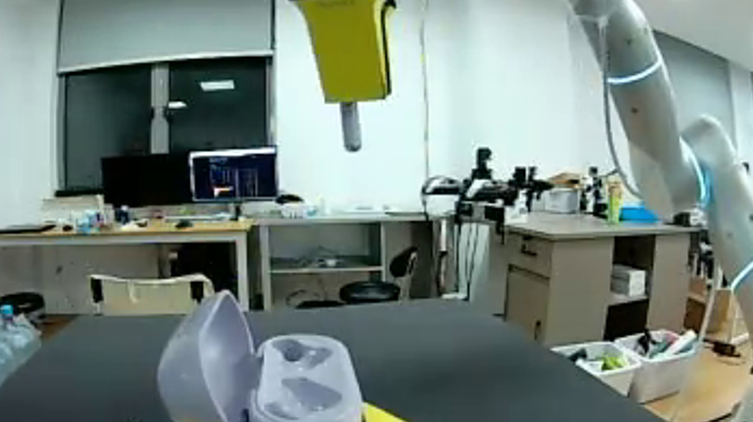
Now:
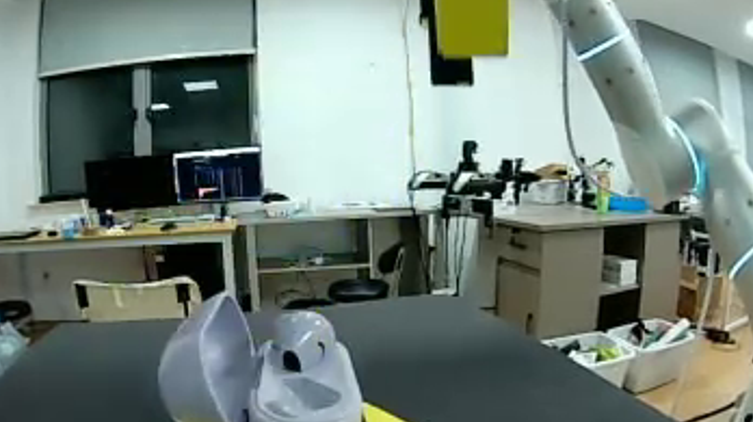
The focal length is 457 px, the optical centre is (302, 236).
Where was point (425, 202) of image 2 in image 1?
[438, 207]
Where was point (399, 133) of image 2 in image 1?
[414, 138]
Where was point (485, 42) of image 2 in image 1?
moved
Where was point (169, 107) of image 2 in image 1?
[186, 105]
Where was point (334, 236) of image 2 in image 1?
[347, 239]
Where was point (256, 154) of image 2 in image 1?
[272, 155]
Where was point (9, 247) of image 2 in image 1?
[24, 240]
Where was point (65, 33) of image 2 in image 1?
[84, 30]
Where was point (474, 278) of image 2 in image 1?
[485, 283]
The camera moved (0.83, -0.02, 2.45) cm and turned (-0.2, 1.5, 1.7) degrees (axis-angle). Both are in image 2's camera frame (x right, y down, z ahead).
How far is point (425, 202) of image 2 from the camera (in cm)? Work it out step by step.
In image 1: (438, 207)
Lens distortion: small
With the camera's turn undone = (438, 207) rotated by (0.2, -1.5, -1.7) degrees = (424, 202)
Shift in x = 424 − 425 = -1 px, too small to triangulate
Estimated depth ≈ 255.5 cm
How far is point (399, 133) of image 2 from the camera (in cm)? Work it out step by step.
In image 1: (414, 138)
Lens distortion: small
With the camera's turn undone = (414, 138) rotated by (0.2, -1.5, -1.7) degrees = (399, 134)
Shift in y = 134 − 133 = 1 px, too small to triangulate
Estimated depth ≈ 294.9 cm
